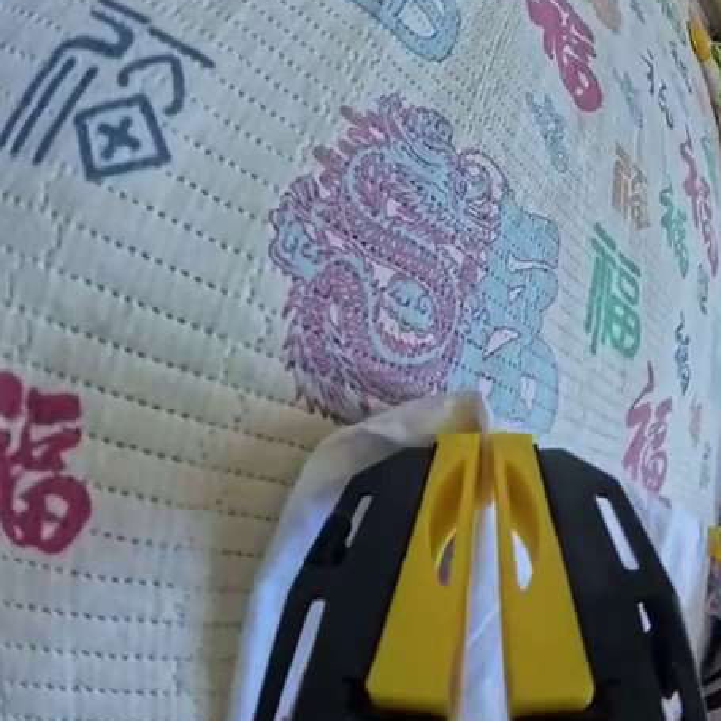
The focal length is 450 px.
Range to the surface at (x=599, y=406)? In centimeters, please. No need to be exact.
30 cm.
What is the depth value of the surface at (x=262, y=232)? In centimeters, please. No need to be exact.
17 cm.
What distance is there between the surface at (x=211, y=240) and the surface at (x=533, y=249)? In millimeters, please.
196 mm.
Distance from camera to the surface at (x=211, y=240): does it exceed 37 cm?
No.
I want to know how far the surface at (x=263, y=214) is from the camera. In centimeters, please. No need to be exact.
17 cm.
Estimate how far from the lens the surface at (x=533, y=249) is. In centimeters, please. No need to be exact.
27 cm.
